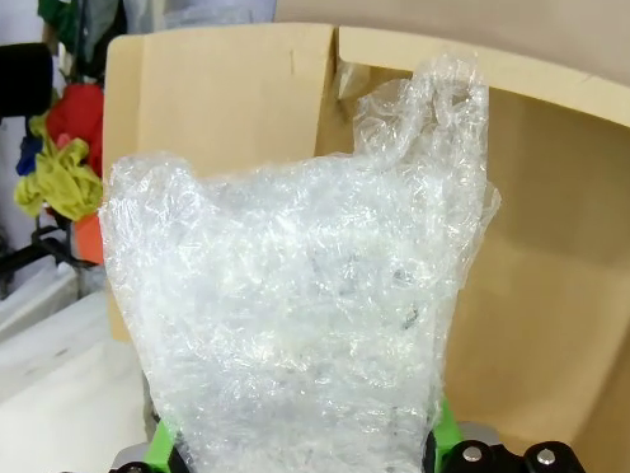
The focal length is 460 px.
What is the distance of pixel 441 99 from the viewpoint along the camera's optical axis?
0.315 ft

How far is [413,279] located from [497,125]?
0.17 m

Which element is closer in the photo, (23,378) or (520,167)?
(520,167)

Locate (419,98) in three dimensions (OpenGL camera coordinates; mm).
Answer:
(23, 30, -97)

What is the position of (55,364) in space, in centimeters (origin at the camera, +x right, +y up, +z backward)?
(-81.0, -38.9, -124.1)

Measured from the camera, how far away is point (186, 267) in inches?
3.75

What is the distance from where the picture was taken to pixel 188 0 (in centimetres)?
125.6

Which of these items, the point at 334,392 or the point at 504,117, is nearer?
the point at 334,392

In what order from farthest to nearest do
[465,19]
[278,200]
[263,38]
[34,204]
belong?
[34,204], [465,19], [263,38], [278,200]

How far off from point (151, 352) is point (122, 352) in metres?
1.61

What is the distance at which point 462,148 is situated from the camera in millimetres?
91

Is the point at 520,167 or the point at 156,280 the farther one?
the point at 520,167

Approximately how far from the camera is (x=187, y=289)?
97 millimetres

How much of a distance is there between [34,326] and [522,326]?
1615mm

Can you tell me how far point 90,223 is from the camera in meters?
1.33

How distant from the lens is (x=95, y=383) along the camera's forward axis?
1400 mm

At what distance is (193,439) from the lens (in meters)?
0.11

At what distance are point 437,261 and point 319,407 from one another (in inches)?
1.77

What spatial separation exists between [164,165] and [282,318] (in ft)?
0.14

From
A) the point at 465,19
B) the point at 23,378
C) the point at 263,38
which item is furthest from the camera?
the point at 23,378

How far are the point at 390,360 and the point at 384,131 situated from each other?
5.1cm

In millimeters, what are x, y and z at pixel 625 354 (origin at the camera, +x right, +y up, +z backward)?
(186, -66, -225)

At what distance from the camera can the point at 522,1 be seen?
0.679ft
